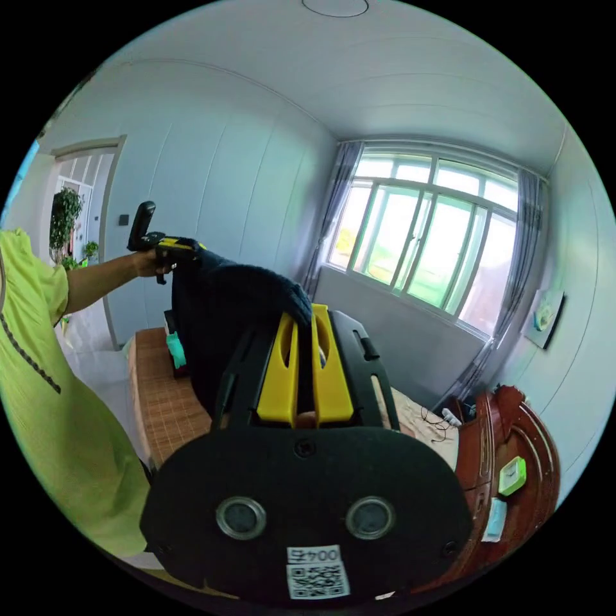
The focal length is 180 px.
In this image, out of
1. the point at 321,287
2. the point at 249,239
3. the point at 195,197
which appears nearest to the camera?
the point at 195,197

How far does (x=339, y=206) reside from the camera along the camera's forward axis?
2.052 m

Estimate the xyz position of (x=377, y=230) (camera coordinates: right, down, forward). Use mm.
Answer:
(812, -989, 1923)

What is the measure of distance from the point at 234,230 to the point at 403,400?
84.35 inches

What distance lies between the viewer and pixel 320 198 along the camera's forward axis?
2.113m

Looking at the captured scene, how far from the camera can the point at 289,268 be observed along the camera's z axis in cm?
233.5

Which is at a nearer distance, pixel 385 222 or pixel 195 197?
pixel 195 197

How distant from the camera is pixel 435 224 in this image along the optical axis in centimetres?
146.5

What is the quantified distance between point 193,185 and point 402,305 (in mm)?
2327

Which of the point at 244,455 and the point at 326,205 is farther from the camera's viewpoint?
the point at 326,205

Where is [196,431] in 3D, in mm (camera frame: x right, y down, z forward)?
(-538, 560, 640)

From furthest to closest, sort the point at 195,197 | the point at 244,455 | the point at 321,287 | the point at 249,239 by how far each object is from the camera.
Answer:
the point at 321,287, the point at 249,239, the point at 195,197, the point at 244,455

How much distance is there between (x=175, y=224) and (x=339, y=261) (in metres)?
1.932

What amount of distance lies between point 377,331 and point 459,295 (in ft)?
3.161

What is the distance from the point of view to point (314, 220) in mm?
2224

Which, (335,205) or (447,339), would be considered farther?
(335,205)

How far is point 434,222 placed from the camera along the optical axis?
4.798 feet

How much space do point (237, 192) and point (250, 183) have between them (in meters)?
0.179

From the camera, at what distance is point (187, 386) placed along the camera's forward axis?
84.4 centimetres

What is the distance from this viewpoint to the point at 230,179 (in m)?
1.331

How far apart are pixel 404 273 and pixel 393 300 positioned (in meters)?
0.328

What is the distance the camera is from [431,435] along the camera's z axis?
86.0 centimetres

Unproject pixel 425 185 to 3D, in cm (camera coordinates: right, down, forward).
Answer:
(124.6, -136.2, 139.4)
